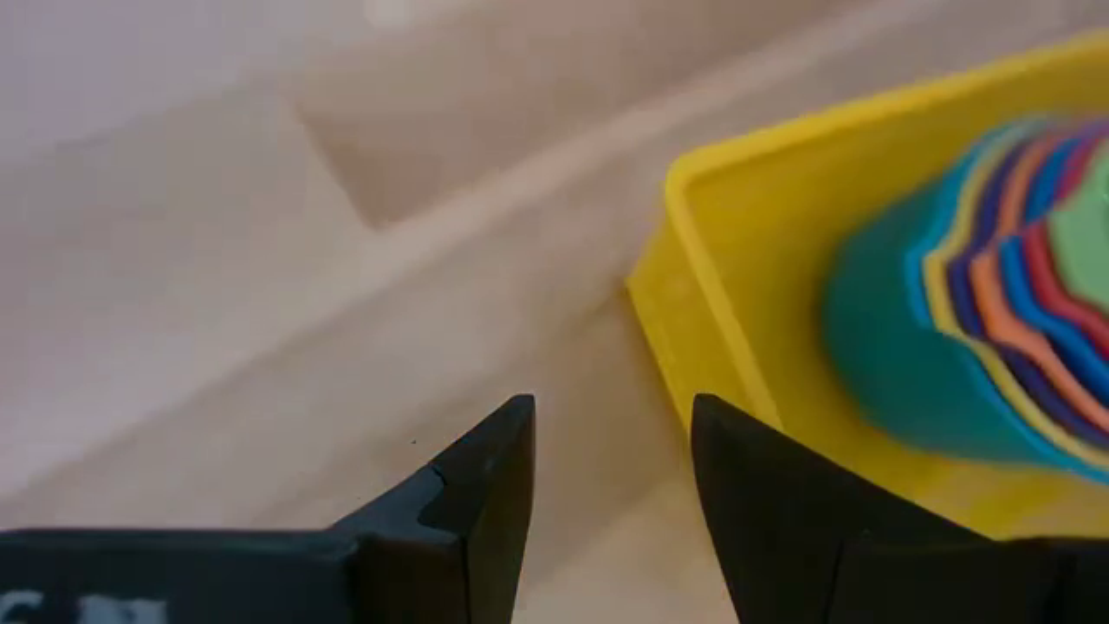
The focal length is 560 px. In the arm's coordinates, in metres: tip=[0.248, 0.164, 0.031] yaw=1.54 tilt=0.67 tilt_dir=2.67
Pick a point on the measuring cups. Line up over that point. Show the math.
Measuring cups: pixel (988, 295)
Going straight down, the gripper lands at: (549, 427)
Error right in the picture ≈ 0.077 m
Error up in the picture ≈ 0.025 m
Picture right, in the arm's axes = (cos(yaw), sin(yaw)) = (cos(1.54), sin(1.54)) = (0.031, 1.000)
Picture up, in the arm's axes = (-sin(yaw), cos(yaw)) = (-1.000, 0.031)
Move = error right · picture right + error up · picture up = 0.077 · (0.031, 1.000) + 0.025 · (-1.000, 0.031) = (-0.023, 0.078) m
Goal = tip + move = (0.248, 0.164) + (-0.023, 0.078) = (0.225, 0.242) m
Length of the move = √((-0.023)² + 0.078²) = 0.081 m
Lined up before moving (within 0.02 m)? 0.081 ≥ 0.02, so no
